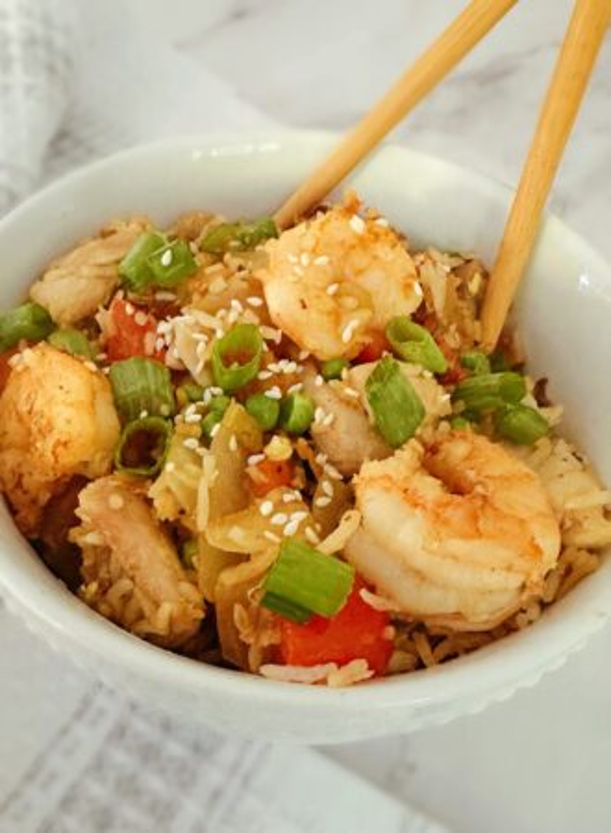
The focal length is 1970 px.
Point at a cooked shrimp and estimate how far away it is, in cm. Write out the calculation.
Location: (454, 532)
Edge pixels: (358, 502), (554, 561)
Apparent size = sqrt((554 - 358)**2 + (561 - 502)**2) = 205 px
Physical size ~ 4.3 cm
Distance from the camera = focal length * physical size / apparent size = 1970 * 4.3 / 205 = 41.3 cm
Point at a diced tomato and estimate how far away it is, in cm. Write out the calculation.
Location: (339, 637)
Edge pixels: (280, 645), (384, 630)
Apparent size = sqrt((384 - 280)**2 + (645 - 630)**2) = 105 px
Physical size ~ 2.2 cm
Distance from the camera = focal length * physical size / apparent size = 1970 * 2.2 / 105 = 41.3 cm
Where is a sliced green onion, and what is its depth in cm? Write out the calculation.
Location: (306, 582)
Edge pixels: (263, 582), (352, 582)
Apparent size = 352 - 263 = 89 px
Physical size ~ 1.8 cm
Distance from the camera = focal length * physical size / apparent size = 1970 * 1.8 / 89 = 39.8 cm
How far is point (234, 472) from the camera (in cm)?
42.9
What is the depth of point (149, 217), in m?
0.502
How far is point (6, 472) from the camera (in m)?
0.435
